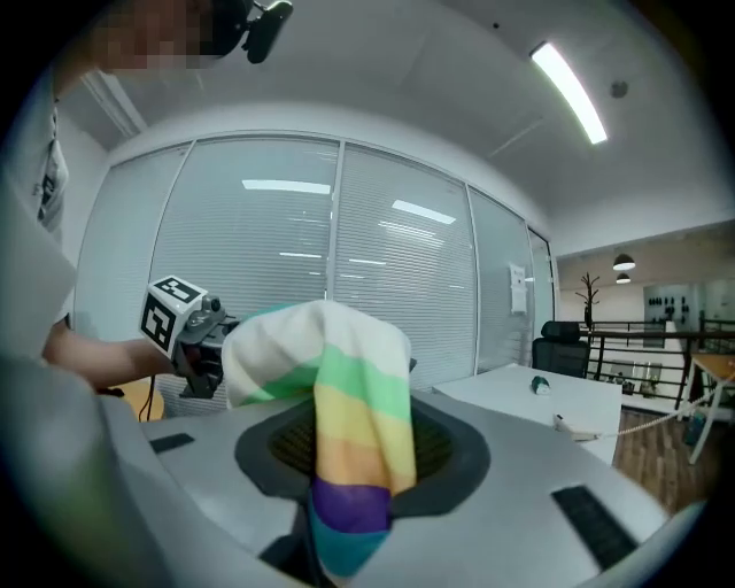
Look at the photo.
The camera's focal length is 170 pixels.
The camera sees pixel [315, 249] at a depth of 84.5 centimetres.
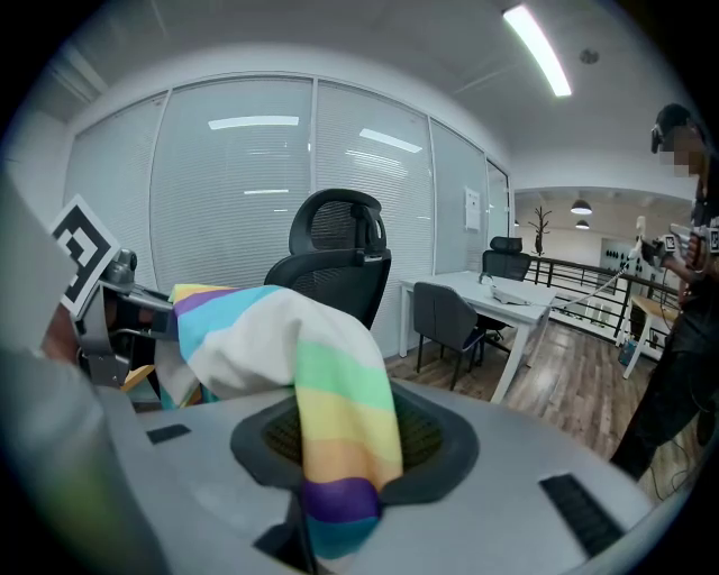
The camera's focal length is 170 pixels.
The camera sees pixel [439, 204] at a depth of 137.9 centimetres.
